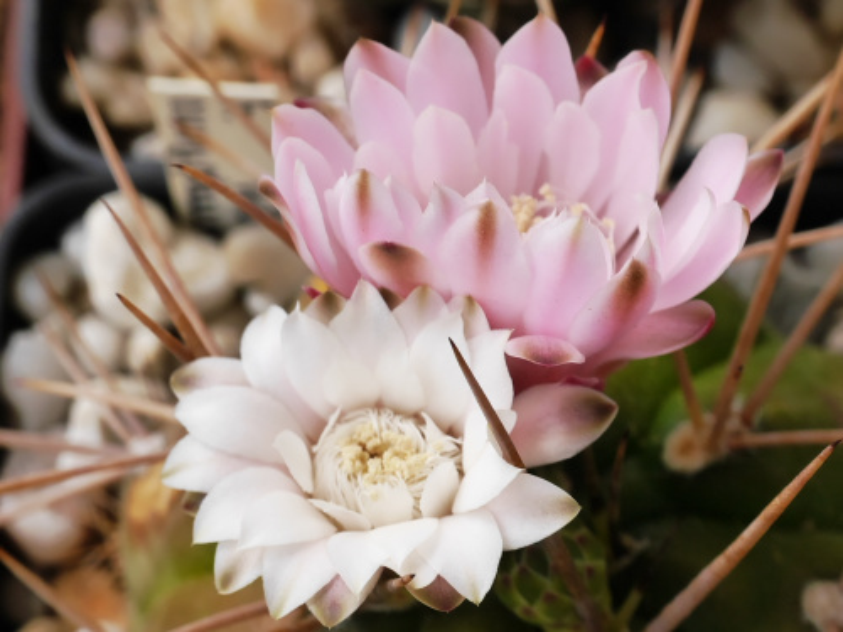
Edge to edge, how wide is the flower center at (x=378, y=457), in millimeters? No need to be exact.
14 mm.
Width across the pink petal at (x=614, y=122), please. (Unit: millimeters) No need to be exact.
8 mm.
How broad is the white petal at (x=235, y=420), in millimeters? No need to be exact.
6 mm.
